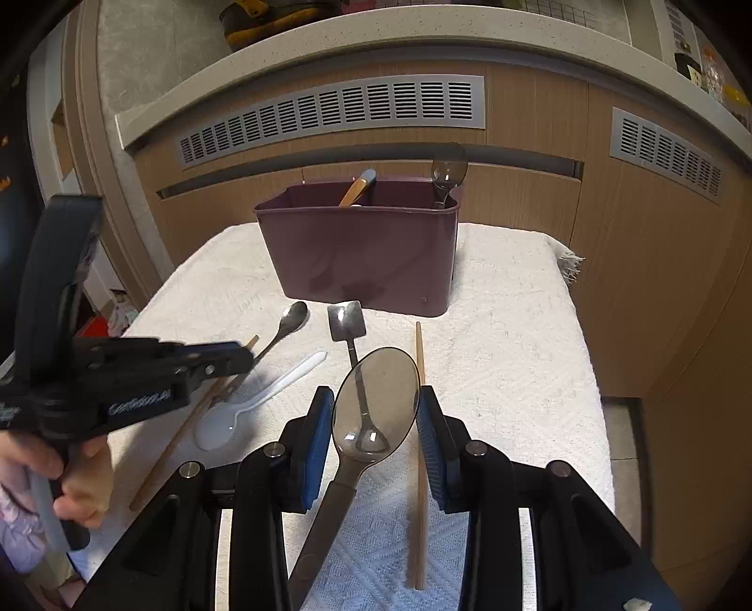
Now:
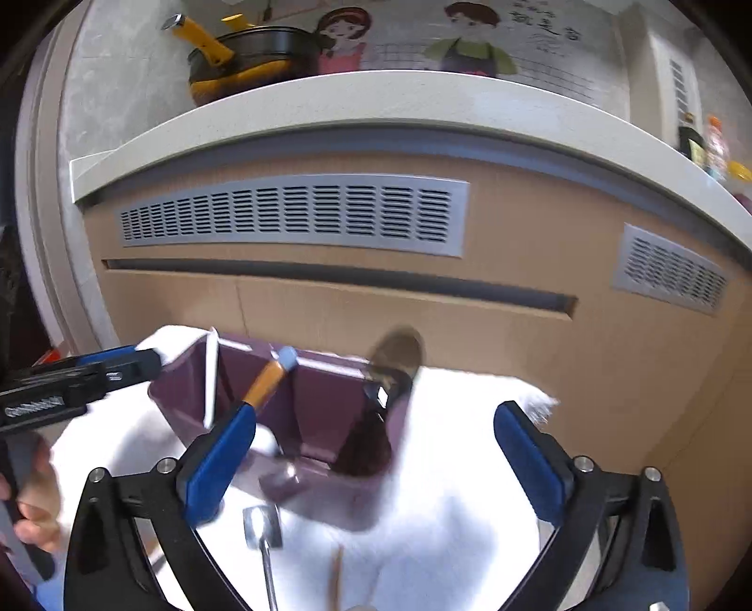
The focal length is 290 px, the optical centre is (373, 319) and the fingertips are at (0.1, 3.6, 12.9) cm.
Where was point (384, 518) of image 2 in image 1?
[452, 307]
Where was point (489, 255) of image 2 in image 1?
[506, 127]
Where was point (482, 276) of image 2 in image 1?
[504, 143]
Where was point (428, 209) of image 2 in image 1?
[456, 96]
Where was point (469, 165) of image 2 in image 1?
[482, 65]
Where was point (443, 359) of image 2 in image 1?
[481, 216]
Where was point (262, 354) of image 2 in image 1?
[346, 180]
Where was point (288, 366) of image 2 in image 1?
[370, 181]
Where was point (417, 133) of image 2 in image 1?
[440, 47]
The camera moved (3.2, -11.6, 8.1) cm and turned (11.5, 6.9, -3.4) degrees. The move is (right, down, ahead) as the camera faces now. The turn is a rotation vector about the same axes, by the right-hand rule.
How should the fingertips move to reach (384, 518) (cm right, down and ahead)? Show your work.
Same point in image 1: (452, 307)
Lens distortion: too large to triangulate
Depth ≈ 19.4 cm
Right of the camera ≈ 0.9 cm
Down from the camera ≈ 16.1 cm
Offset = (right, down, depth) - fingertips = (0.9, 16.1, 19.4) - (0.1, 3.6, 12.9) = (0.8, 12.5, 6.5) cm
Between the fingers? no
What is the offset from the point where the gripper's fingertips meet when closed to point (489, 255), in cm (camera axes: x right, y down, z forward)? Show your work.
Same point in image 1: (506, 127)
Lens distortion: too large to triangulate
Depth ≈ 28.2 cm
Right of the camera ≈ 12.1 cm
Down from the camera ≈ -6.7 cm
Offset = (right, down, depth) - fingertips = (12.1, -6.7, 28.2) - (0.1, 3.6, 12.9) = (12.0, -10.3, 15.3) cm
Between the fingers? no
